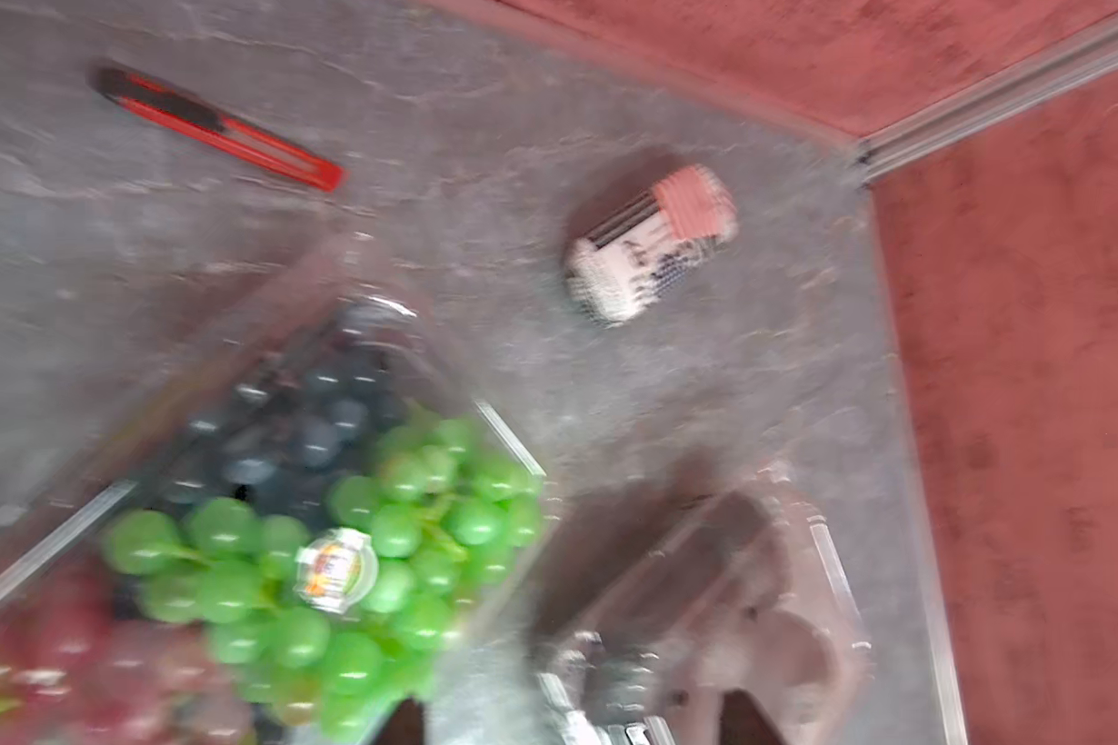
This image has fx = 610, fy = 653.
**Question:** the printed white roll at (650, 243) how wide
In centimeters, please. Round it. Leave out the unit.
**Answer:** 6

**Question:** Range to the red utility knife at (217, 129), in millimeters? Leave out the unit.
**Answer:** 278

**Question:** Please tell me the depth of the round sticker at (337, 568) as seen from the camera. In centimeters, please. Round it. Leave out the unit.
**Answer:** 20

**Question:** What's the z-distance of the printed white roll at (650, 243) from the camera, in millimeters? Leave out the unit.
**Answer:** 396

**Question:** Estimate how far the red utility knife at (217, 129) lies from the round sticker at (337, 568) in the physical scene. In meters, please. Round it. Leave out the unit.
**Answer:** 0.20

